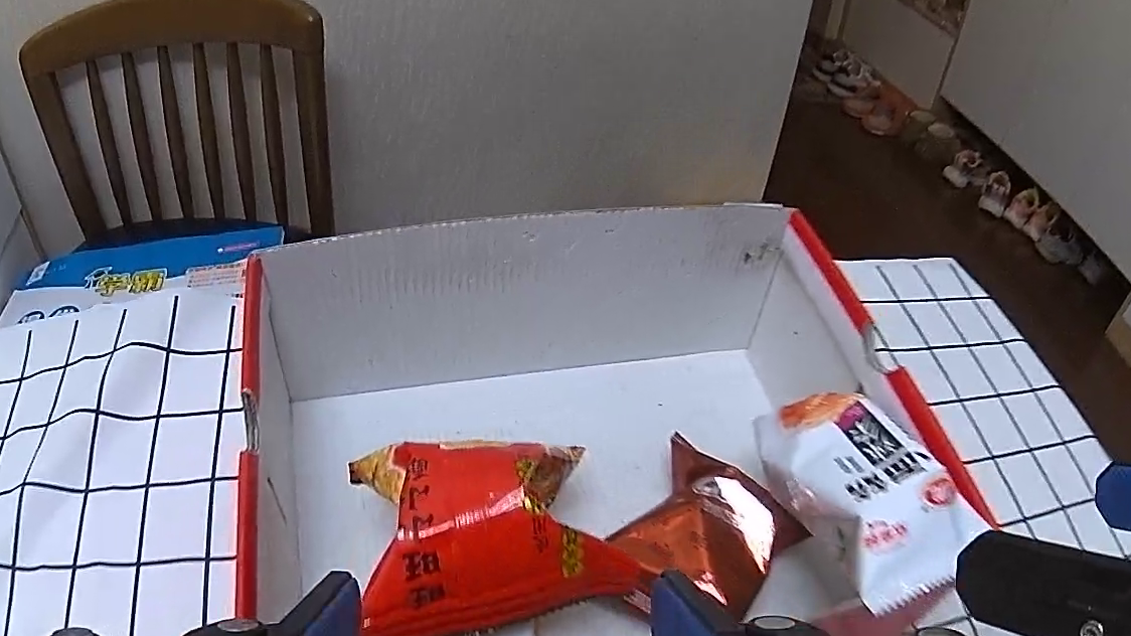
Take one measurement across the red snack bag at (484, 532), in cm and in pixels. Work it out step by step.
Actual span: about 6.9 cm
Opposite edges: (465, 441), (504, 625)
Apparent span = sqrt((504 - 465)^2 + (625 - 441)^2) = 188 px
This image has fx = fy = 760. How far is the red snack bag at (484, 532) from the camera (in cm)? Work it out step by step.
Distance from the camera = focal length * actual span / apparent span = 760 * 6.9 / 188 = 27.9 cm
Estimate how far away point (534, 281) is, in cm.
37.2
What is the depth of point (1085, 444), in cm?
40.9
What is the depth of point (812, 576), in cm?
33.8
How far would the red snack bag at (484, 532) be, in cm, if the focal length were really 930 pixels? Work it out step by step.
Distance from the camera = focal length * actual span / apparent span = 930 * 6.9 / 188 = 34.1 cm
